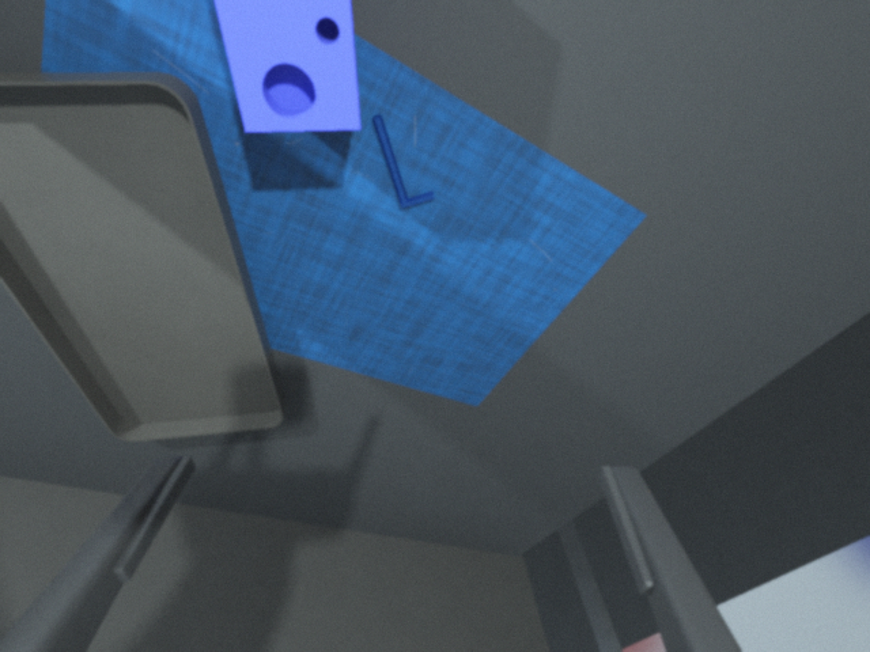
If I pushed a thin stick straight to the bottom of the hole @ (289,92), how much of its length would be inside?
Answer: 16 mm
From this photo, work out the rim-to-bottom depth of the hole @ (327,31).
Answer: 17 mm
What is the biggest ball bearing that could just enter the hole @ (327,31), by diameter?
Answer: 11 mm
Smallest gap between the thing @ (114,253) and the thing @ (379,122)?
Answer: 113 mm
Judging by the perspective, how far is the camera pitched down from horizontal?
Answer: 49°
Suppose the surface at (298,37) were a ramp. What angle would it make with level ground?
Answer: 0°
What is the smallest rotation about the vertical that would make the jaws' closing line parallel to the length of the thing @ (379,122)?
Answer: 75°
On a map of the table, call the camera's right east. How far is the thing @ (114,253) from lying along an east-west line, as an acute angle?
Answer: 89°
